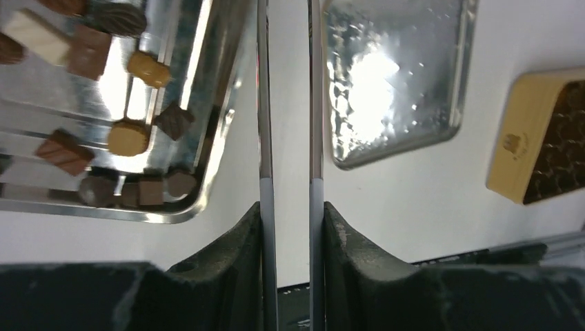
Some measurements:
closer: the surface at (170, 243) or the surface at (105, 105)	the surface at (105, 105)
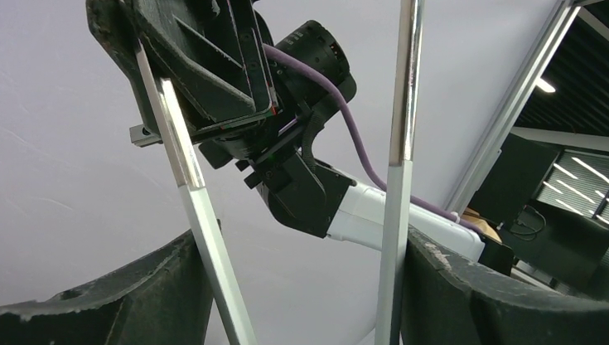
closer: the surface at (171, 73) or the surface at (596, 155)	the surface at (171, 73)
